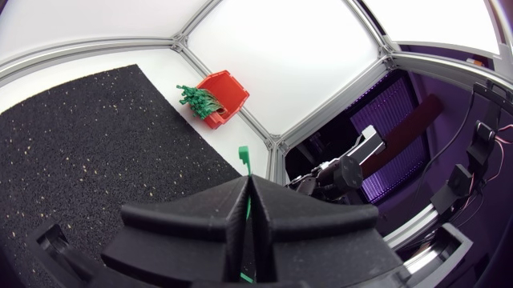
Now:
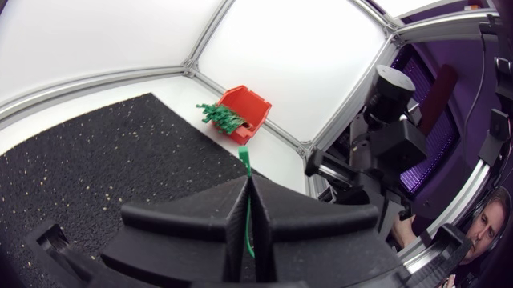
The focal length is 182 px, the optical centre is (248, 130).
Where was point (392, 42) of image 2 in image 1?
[383, 62]
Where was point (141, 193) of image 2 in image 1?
[114, 167]
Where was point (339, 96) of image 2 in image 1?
[317, 99]
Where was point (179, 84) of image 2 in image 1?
[165, 57]
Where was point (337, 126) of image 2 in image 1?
[311, 125]
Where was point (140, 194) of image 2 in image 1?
[113, 168]
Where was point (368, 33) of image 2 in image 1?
[362, 47]
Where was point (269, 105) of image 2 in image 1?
[247, 94]
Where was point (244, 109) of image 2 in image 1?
[222, 94]
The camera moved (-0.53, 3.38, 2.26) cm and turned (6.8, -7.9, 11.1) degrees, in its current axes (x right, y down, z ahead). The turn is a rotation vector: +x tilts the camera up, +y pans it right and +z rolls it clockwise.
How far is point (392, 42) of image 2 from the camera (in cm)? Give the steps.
Match in image 1: (383, 62)
Lens distortion: too large to triangulate
Depth by eye ≈ 55.8 cm
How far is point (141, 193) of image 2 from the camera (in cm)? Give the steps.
Match in image 1: (114, 167)
Lens distortion: too large to triangulate
Depth by eye ≈ 24.5 cm
